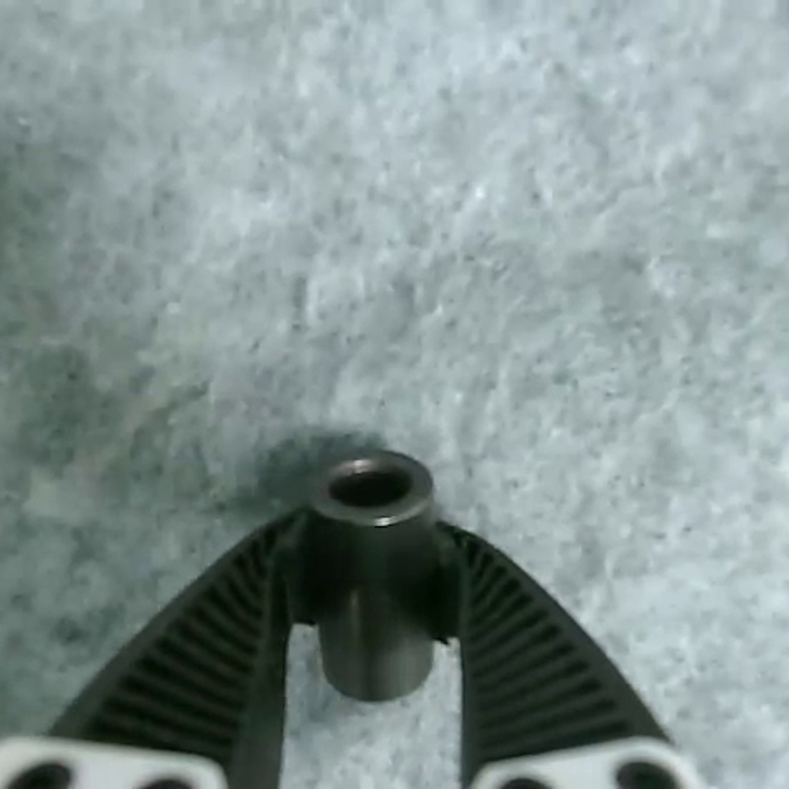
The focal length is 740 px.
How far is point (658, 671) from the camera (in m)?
0.127
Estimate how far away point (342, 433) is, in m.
0.134
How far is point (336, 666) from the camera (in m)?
0.117
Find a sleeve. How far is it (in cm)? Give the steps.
Position in the image: (372, 594)
Edges: (337, 465), (407, 693)
Size in the image = √((407 − 337)² + (693 − 465)²) = 239 px
Physical size ≈ 3.8 cm
Distance from the camera = focal length × physical size / size in the image = 740 × 3.8 / 239 = 11.8 cm
